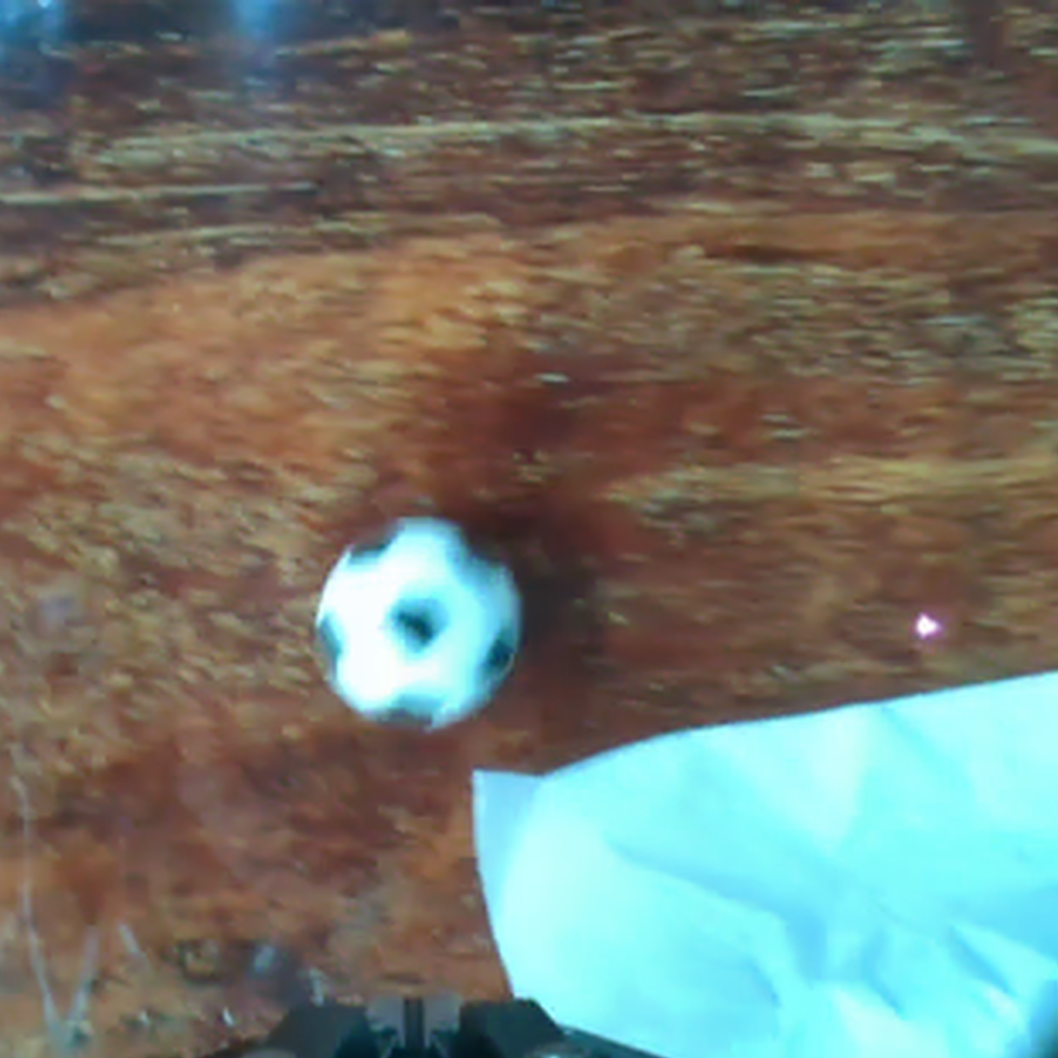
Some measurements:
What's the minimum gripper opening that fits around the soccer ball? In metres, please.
I'd put it at 0.04 m.
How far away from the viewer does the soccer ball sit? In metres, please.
It's 0.27 m away.
